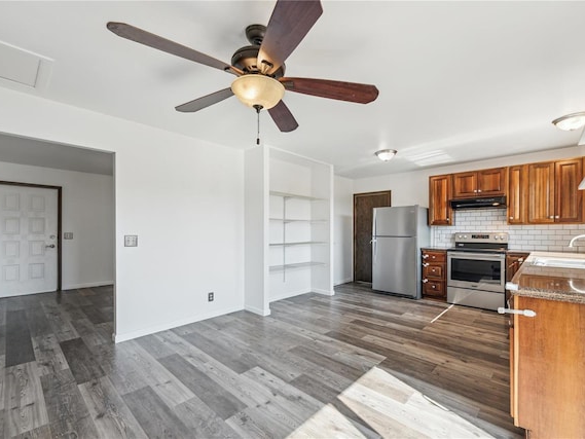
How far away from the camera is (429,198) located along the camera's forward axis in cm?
508

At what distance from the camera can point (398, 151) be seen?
4239 mm

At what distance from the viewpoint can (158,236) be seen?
344 centimetres

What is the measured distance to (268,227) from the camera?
14.6 ft

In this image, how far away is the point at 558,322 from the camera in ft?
4.61

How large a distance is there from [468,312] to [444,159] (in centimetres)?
237

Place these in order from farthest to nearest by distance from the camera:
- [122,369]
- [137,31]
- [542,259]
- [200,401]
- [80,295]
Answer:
1. [80,295]
2. [542,259]
3. [122,369]
4. [200,401]
5. [137,31]

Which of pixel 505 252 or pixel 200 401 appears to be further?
pixel 505 252

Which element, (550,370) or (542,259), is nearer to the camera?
(550,370)

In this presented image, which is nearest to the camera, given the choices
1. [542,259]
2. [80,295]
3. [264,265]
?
[542,259]

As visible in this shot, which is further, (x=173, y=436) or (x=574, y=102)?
(x=574, y=102)

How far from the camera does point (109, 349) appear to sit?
2931 millimetres

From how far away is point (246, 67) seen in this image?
1.68 m

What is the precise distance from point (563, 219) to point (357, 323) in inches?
122

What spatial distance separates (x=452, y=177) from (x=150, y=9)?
469 centimetres

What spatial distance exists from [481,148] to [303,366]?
3732 mm

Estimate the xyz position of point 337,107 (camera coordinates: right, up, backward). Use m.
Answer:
(0.44, 1.09, -2.76)

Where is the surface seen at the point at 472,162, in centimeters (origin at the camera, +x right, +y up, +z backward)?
(303, 95, -473)

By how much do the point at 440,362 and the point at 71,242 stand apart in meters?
6.67

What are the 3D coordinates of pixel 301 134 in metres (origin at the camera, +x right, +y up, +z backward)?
(0.12, 1.07, -3.57)

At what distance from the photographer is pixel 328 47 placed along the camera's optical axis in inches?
72.7

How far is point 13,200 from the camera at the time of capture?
523 cm

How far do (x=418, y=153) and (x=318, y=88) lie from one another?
315cm
